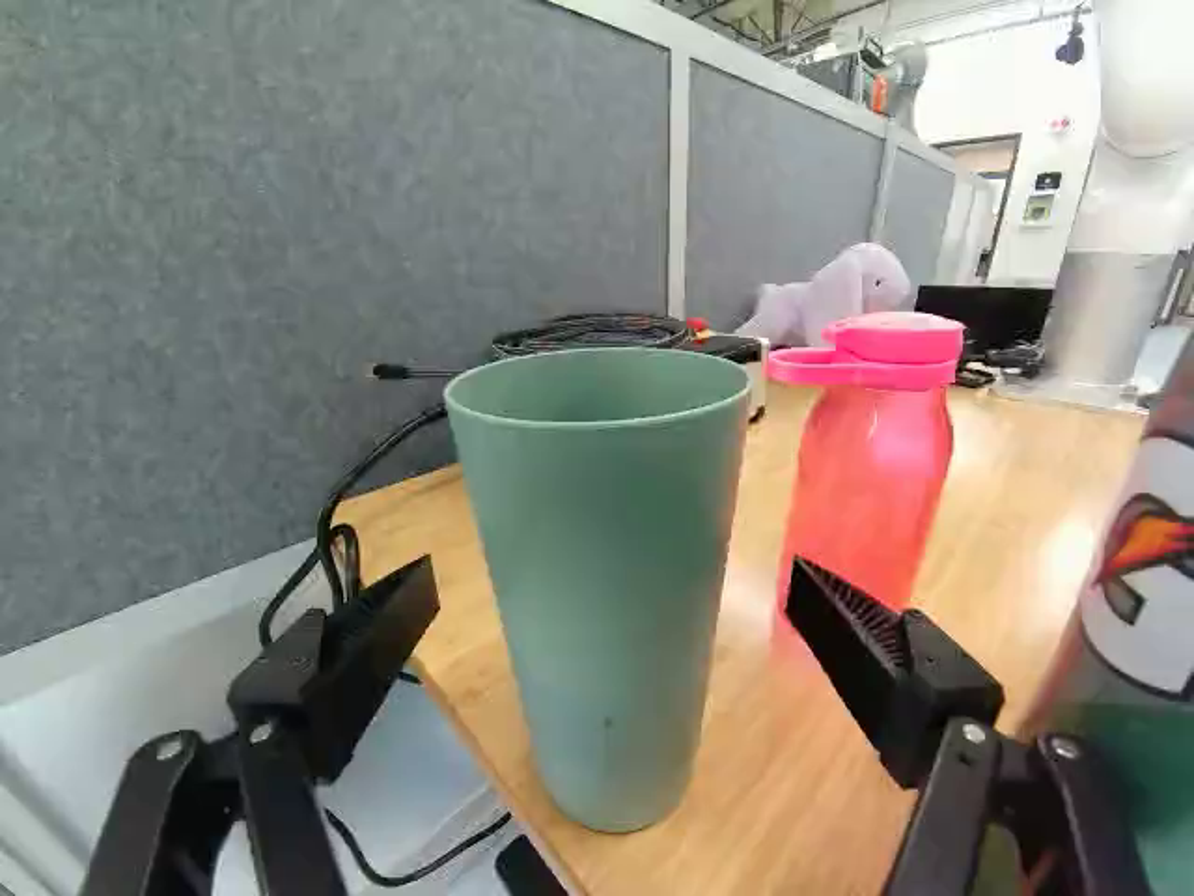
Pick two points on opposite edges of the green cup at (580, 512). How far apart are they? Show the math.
Real size ~ 16.0 cm
Endpoints: (541, 775), (605, 348)
Apparent size = sqrt((605 - 541)**2 + (775 - 348)**2) = 432 px
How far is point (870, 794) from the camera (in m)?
0.171
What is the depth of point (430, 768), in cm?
55.4
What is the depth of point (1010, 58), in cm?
402.9
